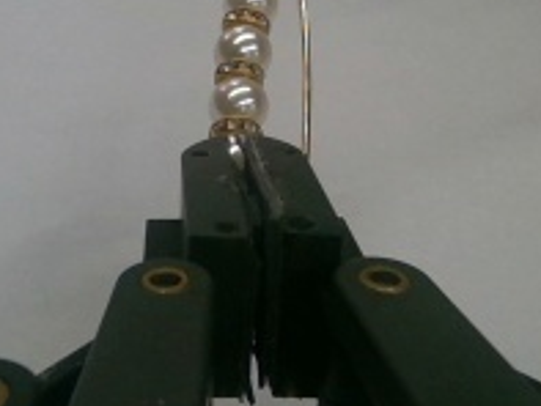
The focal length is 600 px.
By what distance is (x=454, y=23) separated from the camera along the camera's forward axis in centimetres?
25.3

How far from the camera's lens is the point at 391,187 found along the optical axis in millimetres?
189

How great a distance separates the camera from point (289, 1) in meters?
0.25

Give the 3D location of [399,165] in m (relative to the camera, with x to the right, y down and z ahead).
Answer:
(0.039, -0.012, 0.196)

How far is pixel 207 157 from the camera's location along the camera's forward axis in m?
0.10

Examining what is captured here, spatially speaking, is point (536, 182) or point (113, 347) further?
point (536, 182)

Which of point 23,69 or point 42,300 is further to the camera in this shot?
point 23,69

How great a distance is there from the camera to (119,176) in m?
0.17

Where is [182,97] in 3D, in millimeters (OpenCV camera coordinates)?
(-30, -36, 200)

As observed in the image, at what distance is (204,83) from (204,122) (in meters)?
0.02

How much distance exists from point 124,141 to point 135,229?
3.4cm

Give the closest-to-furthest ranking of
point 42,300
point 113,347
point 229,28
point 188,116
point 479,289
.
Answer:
point 113,347, point 229,28, point 42,300, point 479,289, point 188,116

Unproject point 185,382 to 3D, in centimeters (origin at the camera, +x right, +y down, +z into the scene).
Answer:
(-0.8, 1.7, 5.7)

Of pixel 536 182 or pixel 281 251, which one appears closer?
pixel 281 251

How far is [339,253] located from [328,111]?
133mm

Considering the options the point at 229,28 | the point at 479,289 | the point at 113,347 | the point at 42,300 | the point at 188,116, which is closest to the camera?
the point at 113,347

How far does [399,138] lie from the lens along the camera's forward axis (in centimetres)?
20.4

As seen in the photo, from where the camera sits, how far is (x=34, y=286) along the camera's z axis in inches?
5.76

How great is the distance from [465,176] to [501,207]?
1.4 centimetres

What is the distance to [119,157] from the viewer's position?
17.9 cm

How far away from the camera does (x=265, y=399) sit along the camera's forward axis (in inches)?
5.40

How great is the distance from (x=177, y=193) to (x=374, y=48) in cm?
10.6

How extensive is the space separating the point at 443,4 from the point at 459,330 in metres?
0.22
